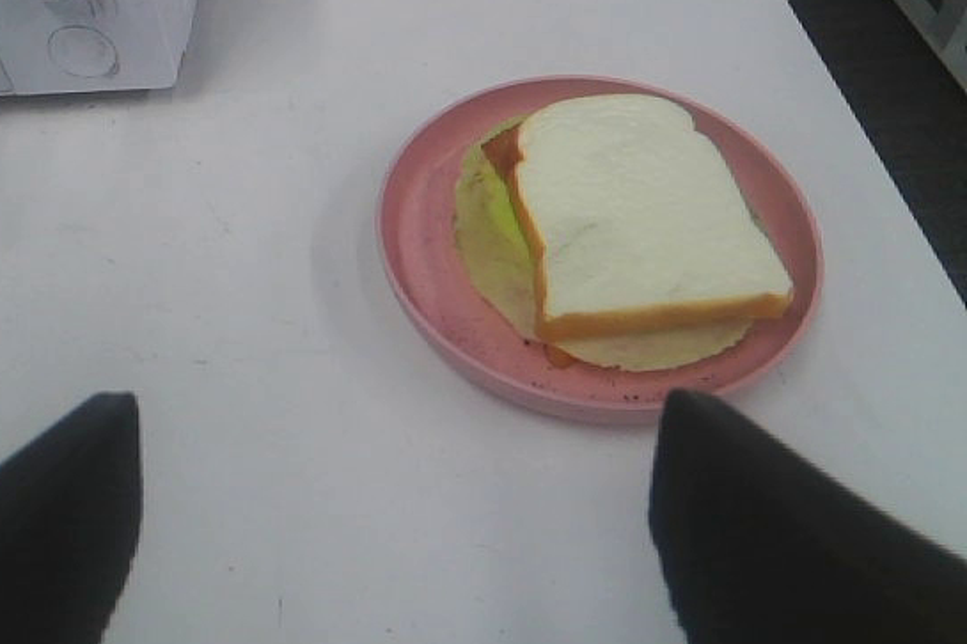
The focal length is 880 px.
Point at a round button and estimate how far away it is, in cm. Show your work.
Location: (82, 50)
Opposite edges: (48, 52), (116, 52)
Size in pixels = 116 - 48 = 68 px
Actual size ~ 3.6 cm
Depth = focal length * actual size / size in pixels = 880 * 3.6 / 68 = 46.6 cm
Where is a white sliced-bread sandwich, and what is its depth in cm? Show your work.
Location: (644, 240)
Opposite edges: (529, 249), (737, 189)
Size in pixels = sqrt((737 - 529)**2 + (249 - 189)**2) = 216 px
Actual size ~ 10.4 cm
Depth = focal length * actual size / size in pixels = 880 * 10.4 / 216 = 42.4 cm
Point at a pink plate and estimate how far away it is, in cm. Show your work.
Location: (476, 339)
Opposite edges: (382, 249), (820, 249)
Size in pixels = 820 - 382 = 438 px
Actual size ~ 20.7 cm
Depth = focal length * actual size / size in pixels = 880 * 20.7 / 438 = 41.6 cm
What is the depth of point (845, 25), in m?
1.72
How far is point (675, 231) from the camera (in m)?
0.40
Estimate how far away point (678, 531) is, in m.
0.11
